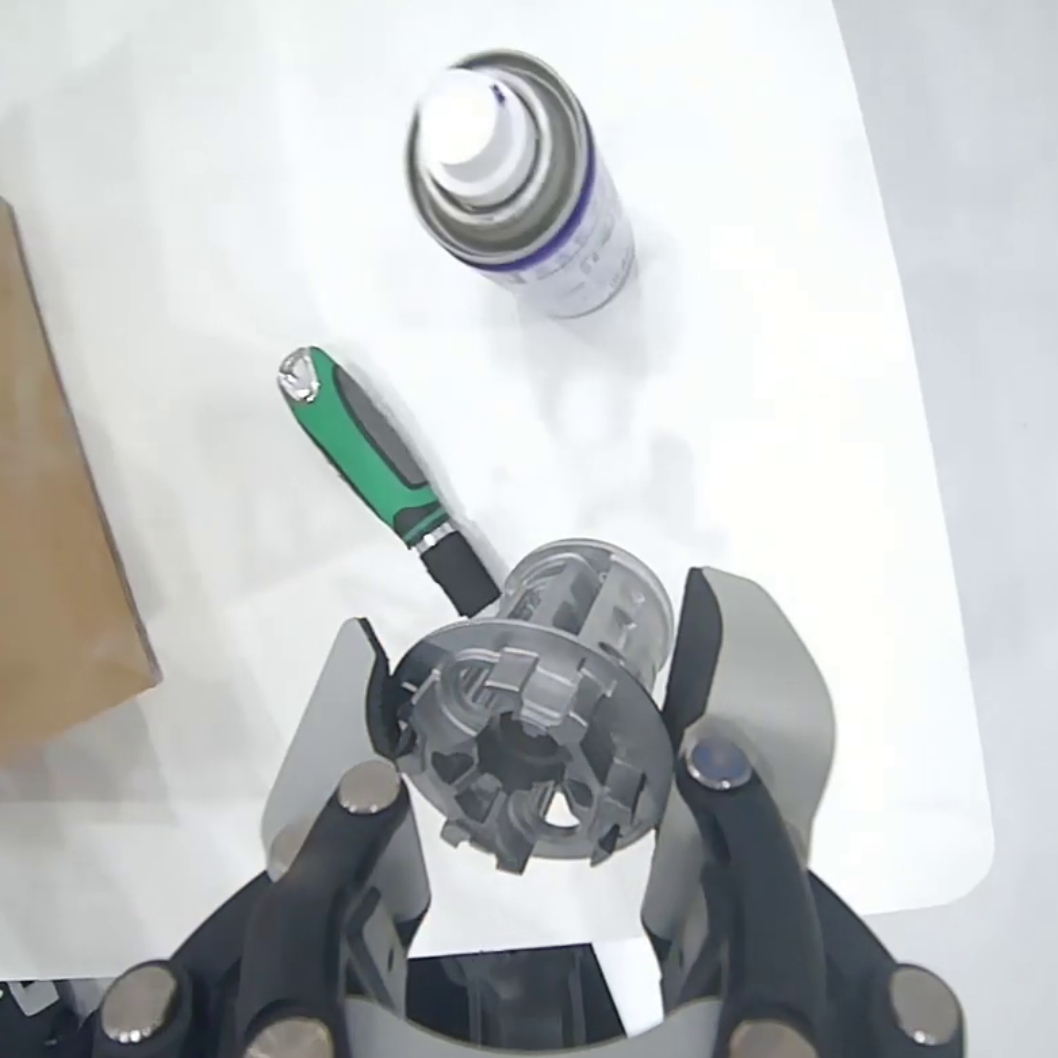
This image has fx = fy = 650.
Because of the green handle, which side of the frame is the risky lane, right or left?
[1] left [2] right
1
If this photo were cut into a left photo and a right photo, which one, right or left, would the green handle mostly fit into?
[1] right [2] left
2
